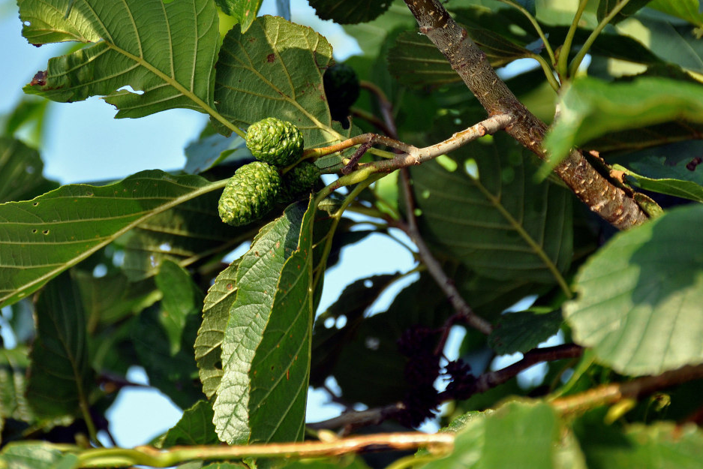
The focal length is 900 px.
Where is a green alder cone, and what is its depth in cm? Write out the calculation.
Position in the image: (249, 193)
Endpoints: (223, 222), (273, 167)
Span in the image = sqrt((273 - 223)^2 + (222 - 167)^2) = 74 px
Real span: about 1.6 cm
Depth = focal length * real span / span in the image = 900 * 1.6 / 74 = 19.5 cm
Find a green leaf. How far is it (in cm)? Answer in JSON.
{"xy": [18, 245], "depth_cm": 20.5}
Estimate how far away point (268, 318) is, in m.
0.173
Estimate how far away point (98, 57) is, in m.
0.205
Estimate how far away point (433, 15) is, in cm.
18.2
